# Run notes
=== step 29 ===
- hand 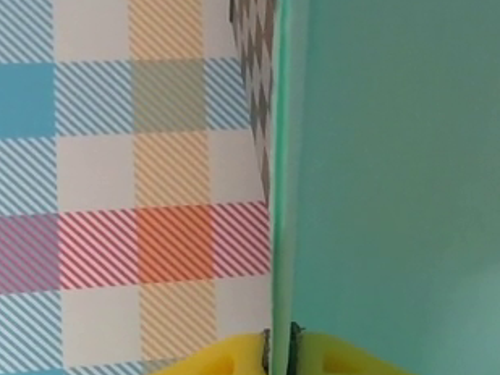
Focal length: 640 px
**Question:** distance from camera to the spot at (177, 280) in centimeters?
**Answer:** 75.6 cm.

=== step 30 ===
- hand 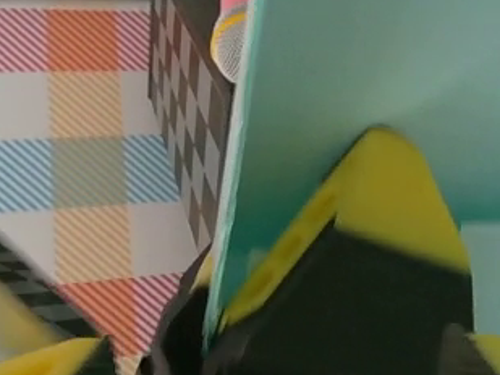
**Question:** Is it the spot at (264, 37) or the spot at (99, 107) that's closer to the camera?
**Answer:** The spot at (264, 37).

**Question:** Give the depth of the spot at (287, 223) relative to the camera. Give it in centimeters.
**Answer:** 16.9 cm.

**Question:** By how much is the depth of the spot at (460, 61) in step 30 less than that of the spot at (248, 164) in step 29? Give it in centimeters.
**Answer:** 60.8 cm.

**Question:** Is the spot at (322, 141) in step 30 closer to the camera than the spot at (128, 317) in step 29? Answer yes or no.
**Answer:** Yes.

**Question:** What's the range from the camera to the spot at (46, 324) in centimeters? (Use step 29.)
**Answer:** 73.7 cm.

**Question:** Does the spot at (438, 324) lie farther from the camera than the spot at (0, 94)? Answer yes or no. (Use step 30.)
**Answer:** No.

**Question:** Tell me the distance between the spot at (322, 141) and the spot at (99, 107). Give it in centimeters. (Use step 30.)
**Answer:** 67.9 cm.

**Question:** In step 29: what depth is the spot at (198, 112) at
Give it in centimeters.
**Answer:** 75.9 cm.

